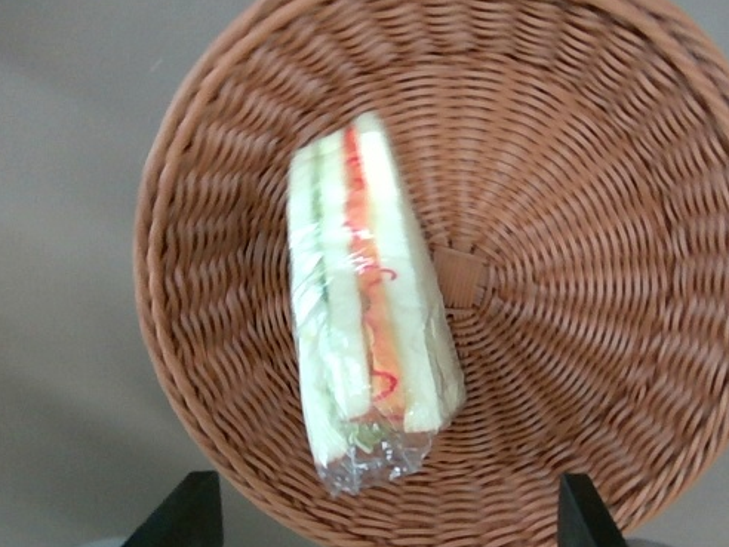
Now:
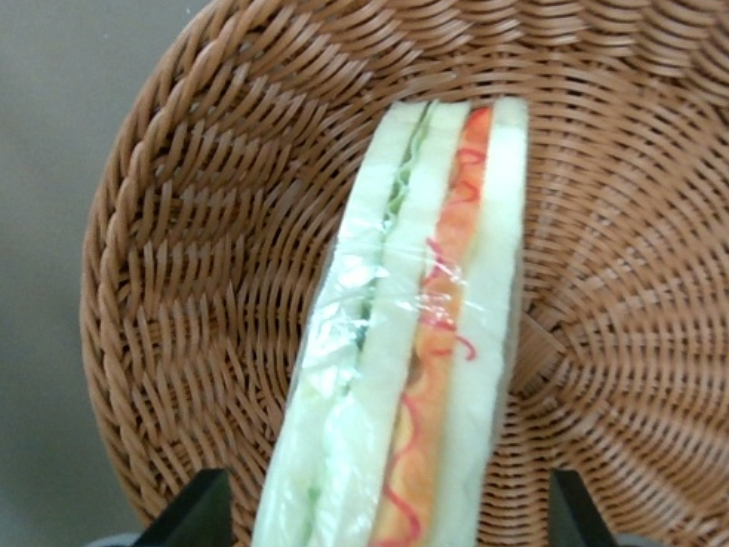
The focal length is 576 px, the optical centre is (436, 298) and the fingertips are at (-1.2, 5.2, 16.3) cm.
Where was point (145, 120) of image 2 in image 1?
[146, 233]
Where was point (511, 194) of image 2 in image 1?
[386, 172]
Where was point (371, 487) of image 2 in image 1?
[358, 369]
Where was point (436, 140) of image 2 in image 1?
[327, 161]
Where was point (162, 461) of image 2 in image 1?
[254, 458]
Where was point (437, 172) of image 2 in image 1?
[335, 180]
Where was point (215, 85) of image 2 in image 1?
[178, 192]
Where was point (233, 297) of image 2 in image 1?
[254, 331]
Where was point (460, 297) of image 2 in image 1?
[373, 245]
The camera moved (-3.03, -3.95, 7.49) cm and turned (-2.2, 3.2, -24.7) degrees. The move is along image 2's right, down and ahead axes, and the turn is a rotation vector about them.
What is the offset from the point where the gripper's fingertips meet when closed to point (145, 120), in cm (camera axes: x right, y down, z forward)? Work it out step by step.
In image 1: (146, 233)
Lens distortion: small
With the camera's turn undone = (146, 233) rotated by (2.2, -3.2, 24.7) degrees = (164, 82)
Parallax in y = 82 − 120 = -38 px
Pixels from centre = 82 − 298 = -216 px
Depth = (focal length × move down − pixels from centre × move ahead) ÷ parallax = (576 × (-3.95) − (-216) × 7.49) ÷ (-38) = (-2275.2 − (-1617.84)) ÷ (-38) = -657.36 ÷ (-38) = 17.3 cm
Right of the camera = (x − centre x) × depth ÷ focal length = (145 − 436) × 17.3 ÷ 576 = -8.7 cm
Down from the camera = (y − centre y) × depth ÷ focal length = (120 − 298) × 17.3 ÷ 576 = -5.3 cm
Offset = (right, down, depth) − fingertips = (-8.7, -5.3, 17.3) − (-1.2, 5.2, 16.3) = (-7.5, -10.5, 1.0) cm
Between the fingers? no
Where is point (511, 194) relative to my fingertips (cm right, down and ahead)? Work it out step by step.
In image 1: (386, 172)
Lens distortion: small
With the camera's turn undone = (386, 172) rotated by (2.2, -3.2, 24.7) degrees = (417, 132)
Parallax in x = 417 − 511 = -94 px
Pixels from centre = 417 − 436 = -19 px
Depth = (focal length × move right − pixels from centre × move ahead) ÷ parallax = (576 × (-3.03) − (-19) × 7.49) ÷ (-94) = (-1745.28 − (-142.31)) ÷ (-94) = -1602.97 ÷ (-94) = 17.1 cm
Right of the camera = (x − centre x) × depth ÷ focal length = (511 − 436) × 17.1 ÷ 576 = 2.2 cm
Down from the camera = (y − centre y) × depth ÷ focal length = (194 − 298) × 17.1 ÷ 576 = -3.1 cm
Offset = (right, down, depth) − fingertips = (2.2, -3.1, 17.1) − (-1.2, 5.2, 16.3) = (3.4, -8.3, 0.8) cm
Between the fingers? no
